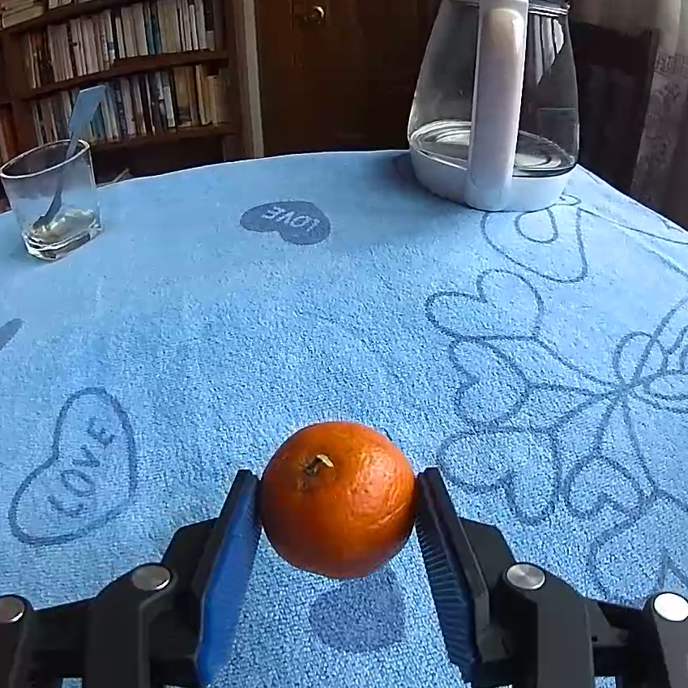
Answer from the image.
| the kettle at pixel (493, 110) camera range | 28.4 cm. |
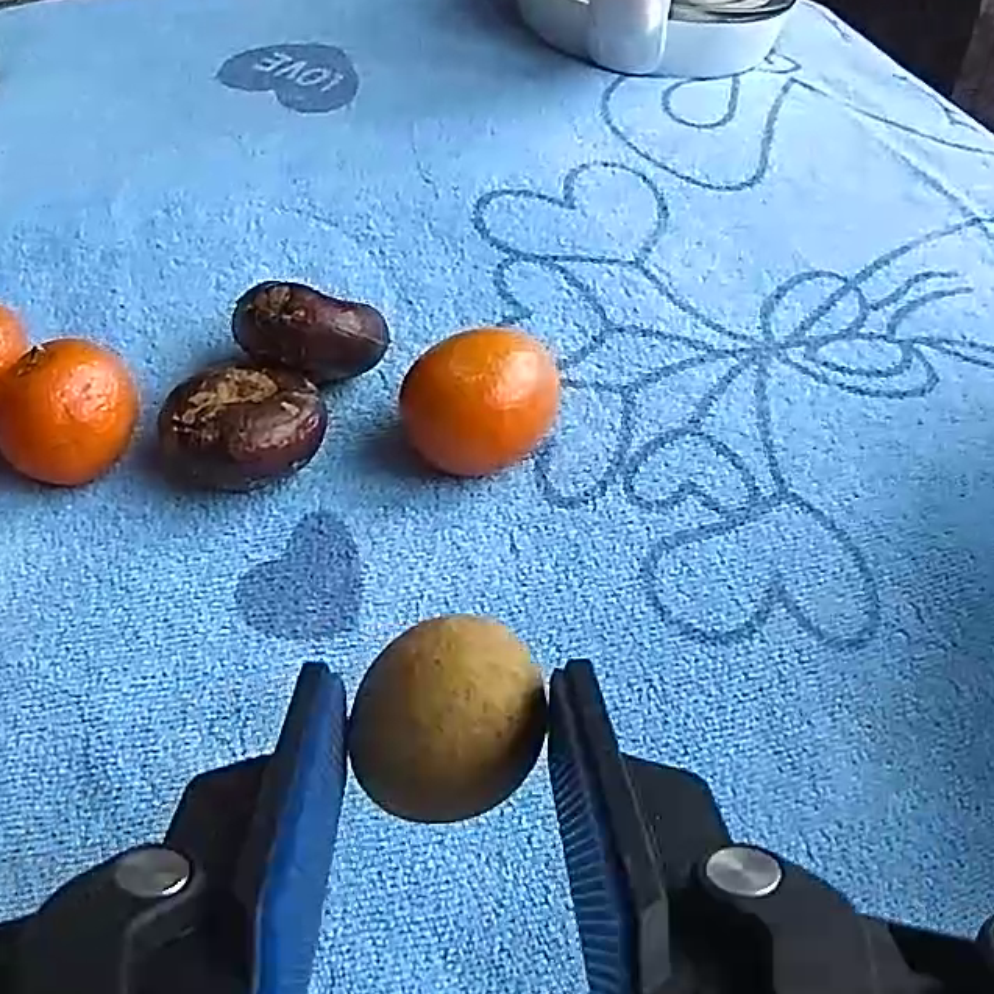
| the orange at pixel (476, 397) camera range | 23.5 cm. |
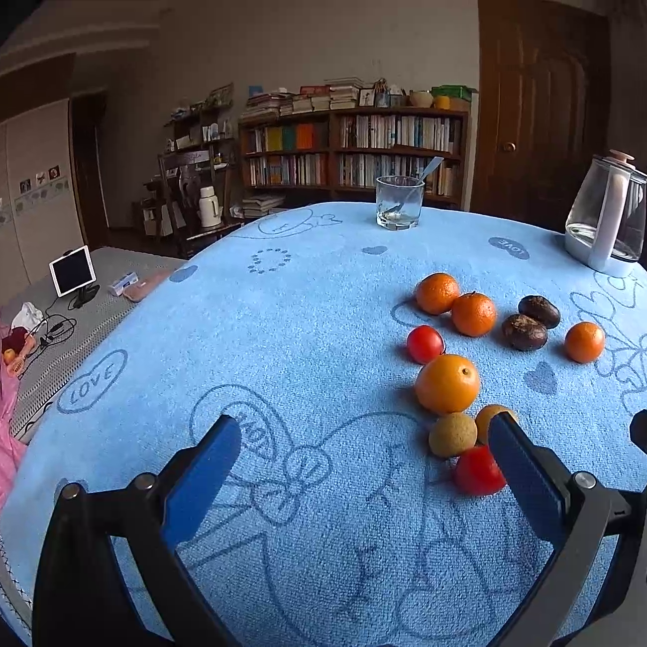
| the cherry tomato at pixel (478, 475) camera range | 13.1 cm. |
